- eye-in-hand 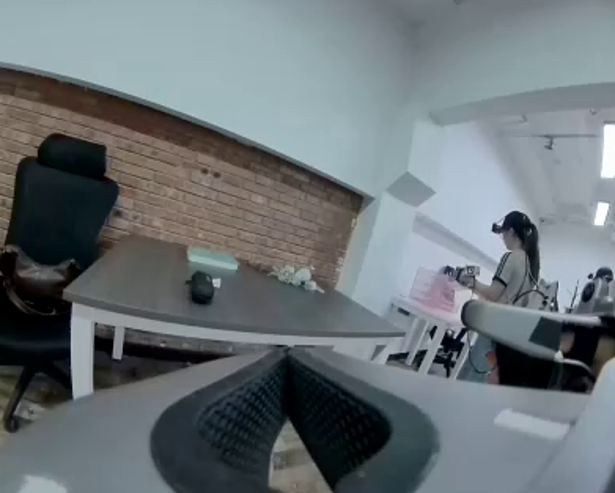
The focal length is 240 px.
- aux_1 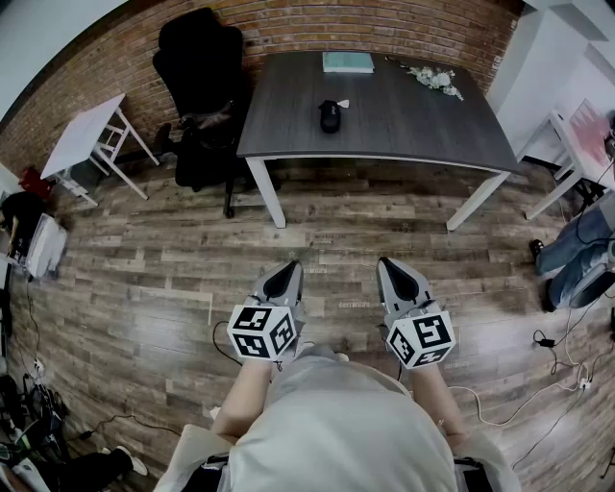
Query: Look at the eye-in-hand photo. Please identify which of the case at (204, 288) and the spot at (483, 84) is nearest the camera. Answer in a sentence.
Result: Between the case at (204, 288) and the spot at (483, 84), the lens is nearest to the case at (204, 288).
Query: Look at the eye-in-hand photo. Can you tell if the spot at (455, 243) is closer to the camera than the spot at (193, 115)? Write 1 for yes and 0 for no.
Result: 0
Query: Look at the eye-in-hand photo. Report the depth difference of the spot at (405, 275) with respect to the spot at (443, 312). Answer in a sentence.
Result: Depth-wise, the spot at (405, 275) exceeds the spot at (443, 312) by 0.33 m.
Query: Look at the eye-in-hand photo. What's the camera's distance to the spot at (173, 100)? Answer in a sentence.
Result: Measured from the camera, the spot at (173, 100) is 0.92 m away.
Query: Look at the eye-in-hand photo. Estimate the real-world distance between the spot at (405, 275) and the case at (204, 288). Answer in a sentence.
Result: The actual distance between the spot at (405, 275) and the case at (204, 288) is close to 2.00 m.
